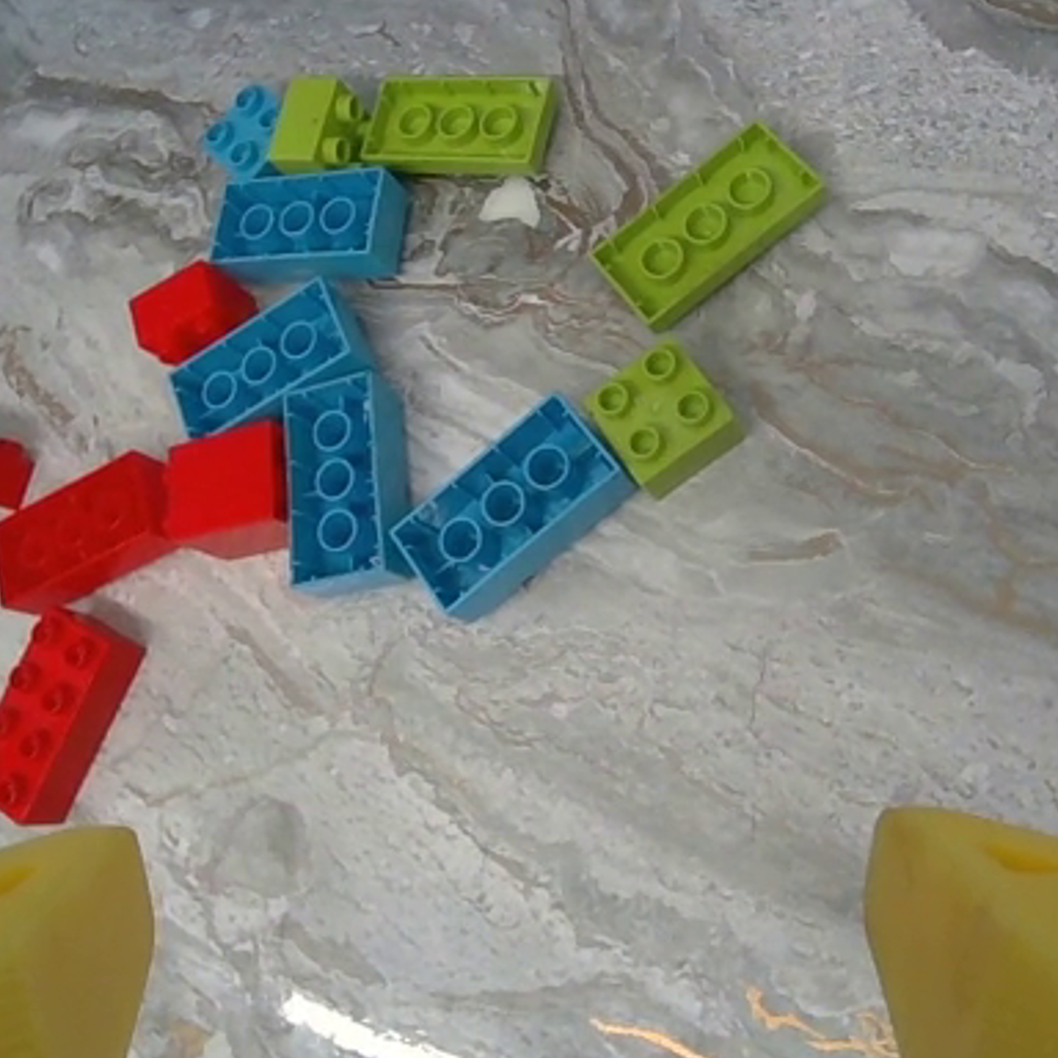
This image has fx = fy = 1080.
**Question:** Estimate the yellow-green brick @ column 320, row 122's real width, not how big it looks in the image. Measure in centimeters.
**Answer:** Somewhere near 3.0 cm.

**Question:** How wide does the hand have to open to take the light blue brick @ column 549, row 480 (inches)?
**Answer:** I'd estimate 1.4 in.

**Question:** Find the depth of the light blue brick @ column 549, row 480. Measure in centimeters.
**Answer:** Estimated at 31.0 cm.

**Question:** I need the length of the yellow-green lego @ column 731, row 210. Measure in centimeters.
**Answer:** 6.3 cm, roughly.

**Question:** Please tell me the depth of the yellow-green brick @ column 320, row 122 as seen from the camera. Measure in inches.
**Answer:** Depth: 14.0 in.

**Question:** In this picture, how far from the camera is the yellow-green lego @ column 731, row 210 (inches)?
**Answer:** It's about 12.5 in away.

